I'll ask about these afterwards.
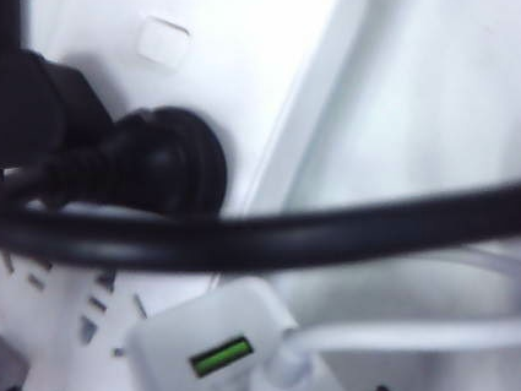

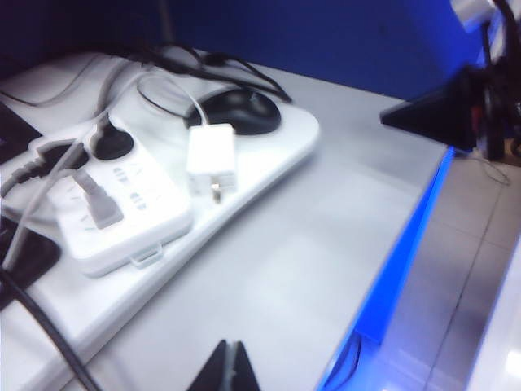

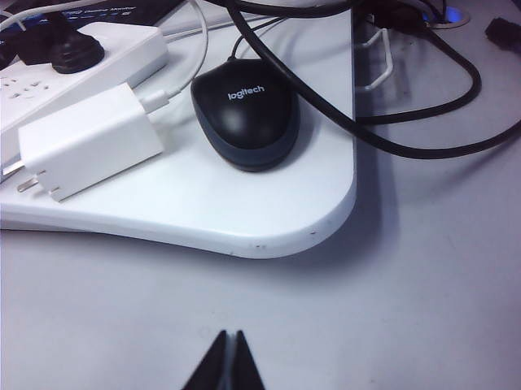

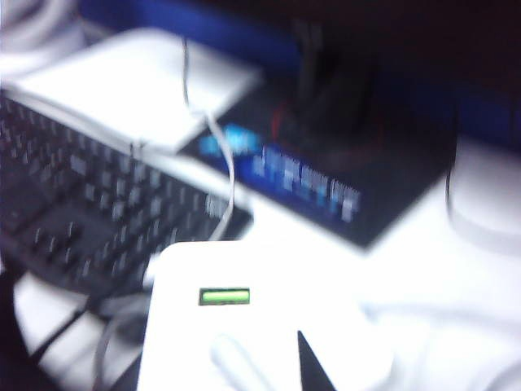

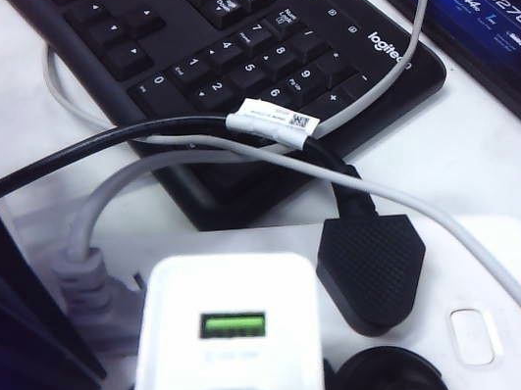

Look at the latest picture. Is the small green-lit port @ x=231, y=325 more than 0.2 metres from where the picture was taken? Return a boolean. False
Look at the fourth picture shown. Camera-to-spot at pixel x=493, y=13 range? 0.215 metres.
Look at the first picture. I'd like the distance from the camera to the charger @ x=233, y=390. 0.097 metres.
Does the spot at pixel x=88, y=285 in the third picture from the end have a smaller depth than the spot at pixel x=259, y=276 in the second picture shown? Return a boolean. True
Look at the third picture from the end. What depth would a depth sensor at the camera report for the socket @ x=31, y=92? 0.246 metres.
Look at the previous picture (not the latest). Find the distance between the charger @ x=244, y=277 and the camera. 0.087 metres.
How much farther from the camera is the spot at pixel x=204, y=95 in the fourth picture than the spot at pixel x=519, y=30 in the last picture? 0.251 metres.
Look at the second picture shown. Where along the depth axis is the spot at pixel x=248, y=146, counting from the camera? 0.399 metres.
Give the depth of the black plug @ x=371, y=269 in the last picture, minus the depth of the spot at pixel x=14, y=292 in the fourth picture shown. -0.160 metres.
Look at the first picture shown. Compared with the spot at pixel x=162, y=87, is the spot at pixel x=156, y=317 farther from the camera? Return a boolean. False
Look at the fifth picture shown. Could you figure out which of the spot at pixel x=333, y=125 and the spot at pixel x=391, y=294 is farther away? The spot at pixel x=333, y=125.
